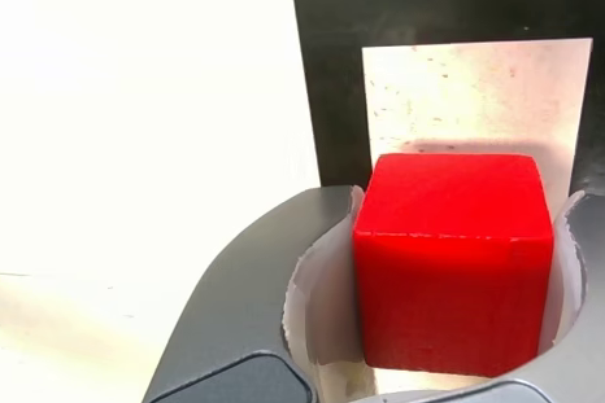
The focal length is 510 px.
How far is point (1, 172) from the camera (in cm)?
19.5
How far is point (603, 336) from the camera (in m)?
0.068
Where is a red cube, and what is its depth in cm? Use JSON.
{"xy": [438, 254], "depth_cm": 10.3}
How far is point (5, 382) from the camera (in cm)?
28.1
